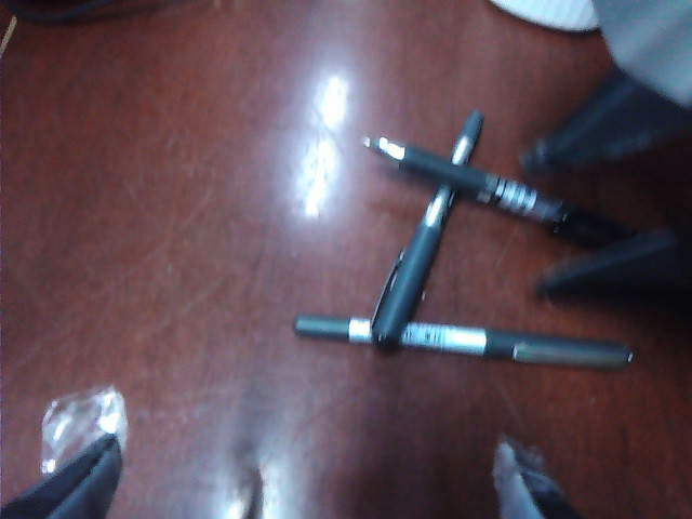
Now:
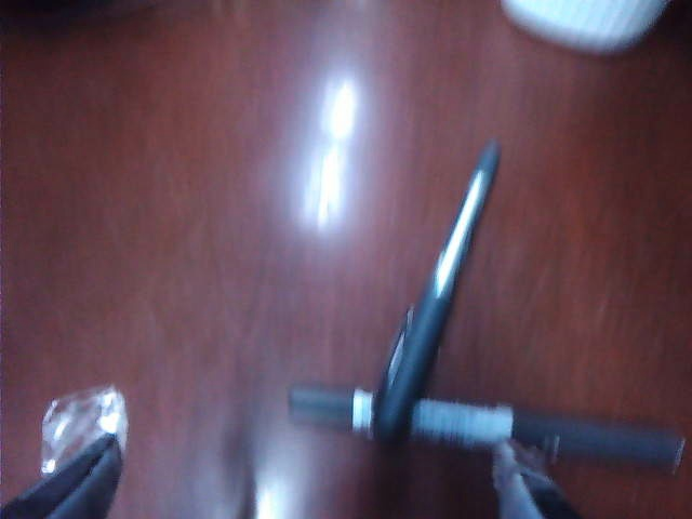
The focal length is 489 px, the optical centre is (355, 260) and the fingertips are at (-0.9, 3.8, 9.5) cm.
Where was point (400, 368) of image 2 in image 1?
[395, 289]
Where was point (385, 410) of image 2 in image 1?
[382, 319]
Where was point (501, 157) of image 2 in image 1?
[482, 124]
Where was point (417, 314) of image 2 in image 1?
[410, 247]
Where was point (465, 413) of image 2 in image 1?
[449, 328]
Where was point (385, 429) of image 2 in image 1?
[381, 333]
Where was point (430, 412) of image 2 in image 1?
[420, 328]
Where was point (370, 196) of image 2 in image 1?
[362, 165]
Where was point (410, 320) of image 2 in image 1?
[402, 256]
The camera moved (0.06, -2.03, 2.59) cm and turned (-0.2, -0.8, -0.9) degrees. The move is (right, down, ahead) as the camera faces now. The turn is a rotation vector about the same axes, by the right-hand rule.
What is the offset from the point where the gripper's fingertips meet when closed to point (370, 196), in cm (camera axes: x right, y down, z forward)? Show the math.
Same point in image 1: (362, 165)
Lens distortion: small
Corrected for the turn = (362, 165) rotated by (0.2, 0.8, 0.9) degrees = (370, 163)
Parallax in y = 163 - 196 = -33 px
Pixels from centre = 163 - 260 = -97 px
Depth = (focal length * move down - pixels from centre * move ahead) / parallax = (489 * (-2.03) - (-97) * 2.59) / (-33) = (-992.67 - (-251.23)) / (-33) = -741.44 / (-33) = 22.5 cm
Right of the camera = (x - centre x) * depth / focal length = (370 - 355) * 22.5 / 489 = 0.7 cm
Down from the camera = (y - centre y) * depth / focal length = (196 - 260) * 22.5 / 489 = -2.9 cm
From the fingertips = (right, down, depth) - fingertips = (0.7, -2.9, 22.5) - (-0.9, 3.8, 9.5) = (1.6, -6.7, 13.0) cm
Would the fingertips close on that exact spot? no
